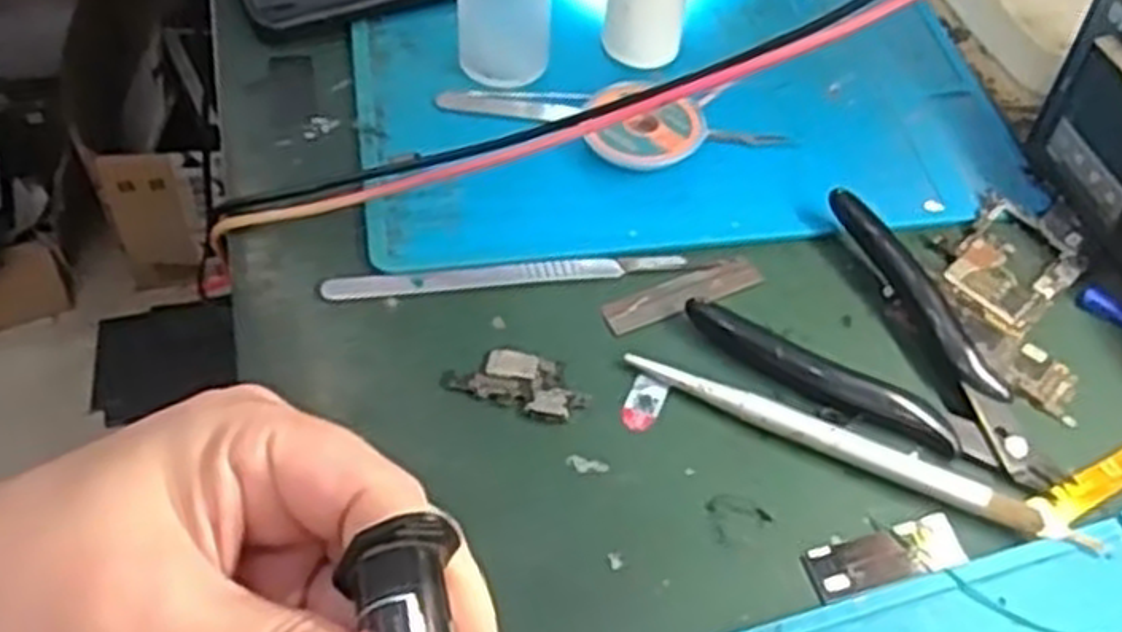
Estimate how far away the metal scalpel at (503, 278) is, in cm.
35.8
